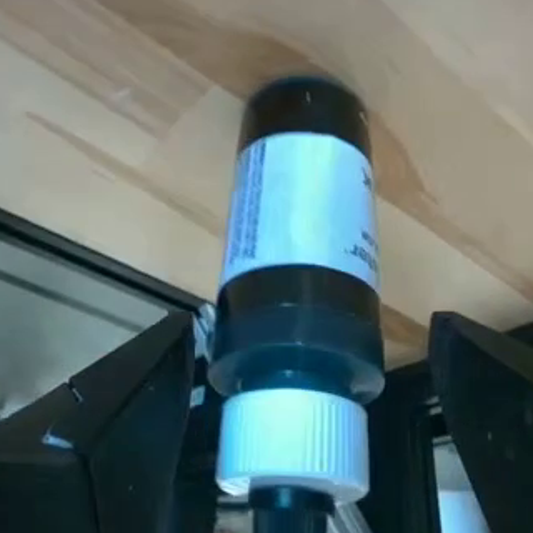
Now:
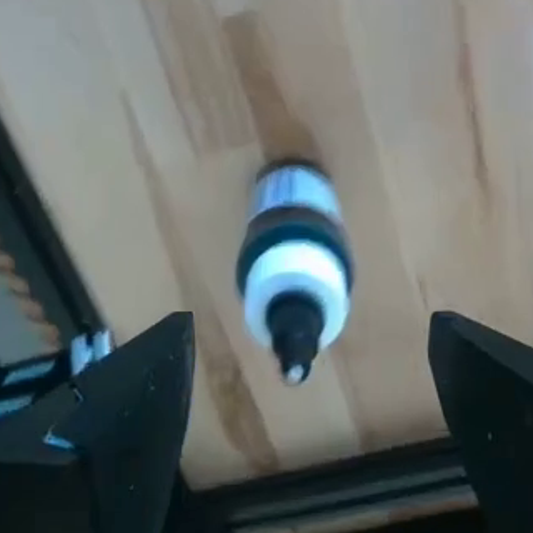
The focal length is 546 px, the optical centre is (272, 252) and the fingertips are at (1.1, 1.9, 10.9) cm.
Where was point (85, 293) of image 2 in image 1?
[148, 276]
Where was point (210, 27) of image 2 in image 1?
out of view
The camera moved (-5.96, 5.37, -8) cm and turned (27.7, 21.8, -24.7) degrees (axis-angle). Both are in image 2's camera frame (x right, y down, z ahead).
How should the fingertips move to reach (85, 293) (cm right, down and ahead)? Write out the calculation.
In image 1: (148, 276)
Lens distortion: small
Corrected for the turn = (148, 276) rotated by (-27.7, -21.8, 24.7) degrees = (-207, 464)
Shift in x = -207 − 85 = -292 px
Pixels from centre = -207 − 272 = -479 px
Depth = (focal length × move right − pixels from centre × move ahead) ÷ shift = (546 × (-5.96) − (-479) × (-8)) ÷ (-292) = (-3254.16 − 3832) ÷ (-292) = -7086.16 ÷ (-292) = 24.3 cm
Right of the camera = (x − centre x) × depth ÷ focal length = (85 − 272) × 24.3 ÷ 546 = -8.3 cm
Down from the camera = (y − centre y) × depth ÷ focal length = (293 − 252) × 24.3 ÷ 546 = 1.8 cm
Offset = (right, down, depth) − fingertips = (-8.3, 1.8, 24.3) − (1.1, 1.9, 10.9) = (-9.4, -0.1, 13.4) cm
Between the fingers? no
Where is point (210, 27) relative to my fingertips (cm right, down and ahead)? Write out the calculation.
In image 1: out of view, so can't triangulate
Depth by eye ≈ 20.3 cm
Right of the camera = (x − centre x) × depth ÷ focal length = (210 − 272) × 20.3 ÷ 546 = -2.3 cm
Down from the camera = (y − centre y) × depth ÷ focal length = (27 − 252) × 20.3 ÷ 546 = -8.4 cm
Offset = (right, down, depth) − fingertips = (-2.3, -8.4, 20.3) − (1.1, 1.9, 10.9) = (-3.4, -10.3, 9.4) cm
Between the fingers? no
